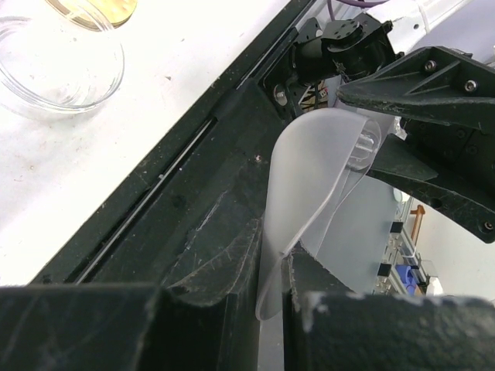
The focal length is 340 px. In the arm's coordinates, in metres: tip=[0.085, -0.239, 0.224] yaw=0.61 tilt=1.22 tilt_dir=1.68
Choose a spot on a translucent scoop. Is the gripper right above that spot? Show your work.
Translucent scoop: pixel (326, 147)
Going straight down, the gripper lands at: (79, 221)
Error right in the image: about -0.006 m, ignoring height (the point only appears right of the landing spot because of the viewpoint)
Error up in the image: about 0.032 m
Image right, in the arm's axes = (cos(yaw), sin(yaw)) = (cos(0.61), sin(0.61)) = (0.820, 0.573)
Image up, in the arm's axes = (-sin(yaw), cos(yaw)) = (-0.573, 0.820)
Move = error right * image right + error up * image up = -0.006 * (0.820, 0.573) + 0.032 * (-0.573, 0.820) = (-0.023, 0.023) m
New position = tip + move = (0.085, -0.239) + (-0.023, 0.023) = (0.062, -0.216) m
Distance to move = sqrt((-0.023)^2 + 0.023^2) = 0.033 m
Lined up (within 0.02 m)? 0.033 >= 0.02, so no
